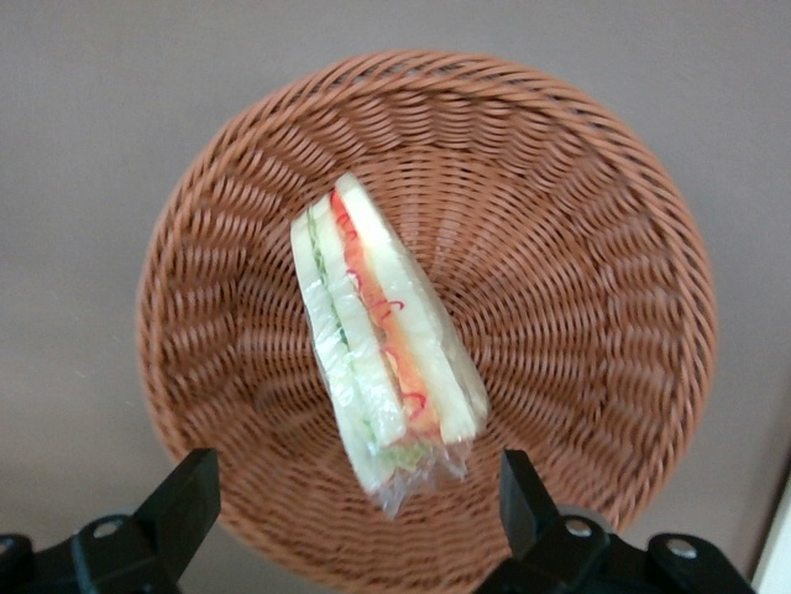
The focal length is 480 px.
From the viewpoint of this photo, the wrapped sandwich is 17.8 cm away.
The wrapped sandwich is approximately 5.8 cm in width.
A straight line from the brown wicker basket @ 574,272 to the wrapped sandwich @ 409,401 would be 14.6 cm long.
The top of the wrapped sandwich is 13.4 cm above the table.
